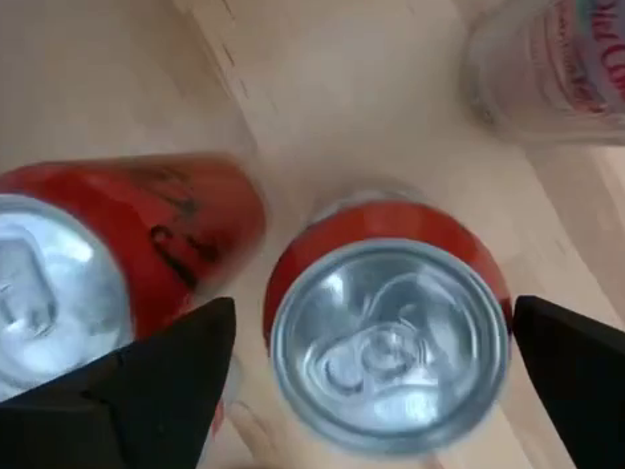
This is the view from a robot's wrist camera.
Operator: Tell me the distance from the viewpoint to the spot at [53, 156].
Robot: about 22.2cm
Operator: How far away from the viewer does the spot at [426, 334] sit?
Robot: about 9.9cm
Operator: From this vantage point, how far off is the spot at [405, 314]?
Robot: about 9.9cm
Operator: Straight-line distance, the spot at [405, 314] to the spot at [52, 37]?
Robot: about 21.4cm
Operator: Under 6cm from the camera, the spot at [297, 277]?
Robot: no
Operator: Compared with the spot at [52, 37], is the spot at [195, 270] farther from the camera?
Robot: no
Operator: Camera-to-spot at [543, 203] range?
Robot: about 20.2cm
